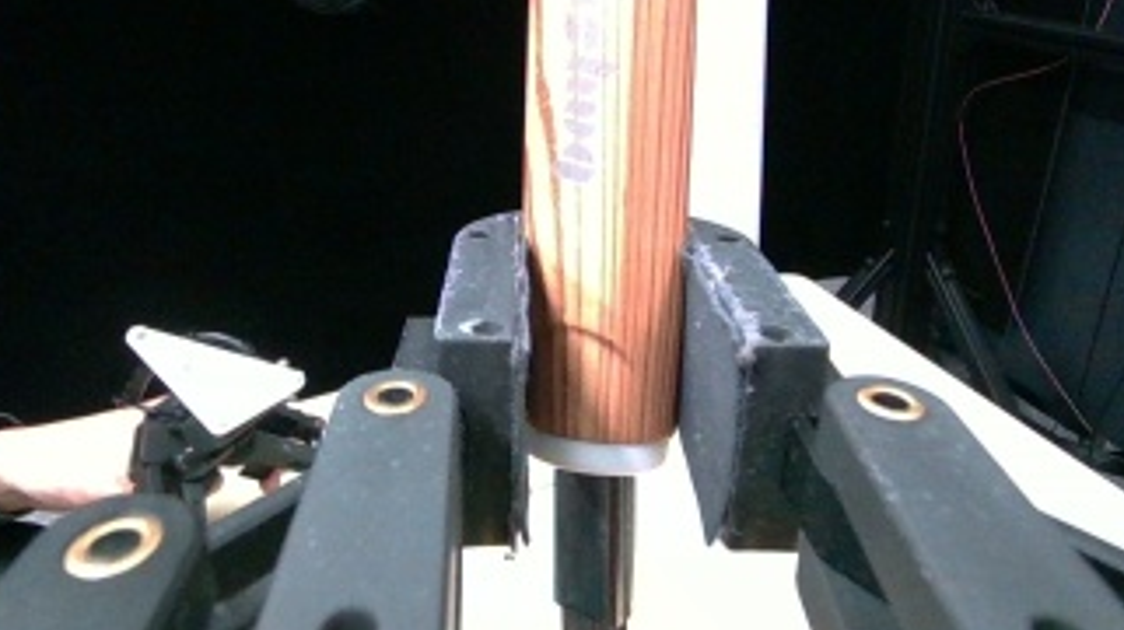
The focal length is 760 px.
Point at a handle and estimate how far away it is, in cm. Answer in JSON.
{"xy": [611, 134], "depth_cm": 8.9}
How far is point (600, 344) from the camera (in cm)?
9.1
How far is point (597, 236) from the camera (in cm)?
9.0
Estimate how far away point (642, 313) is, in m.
0.09
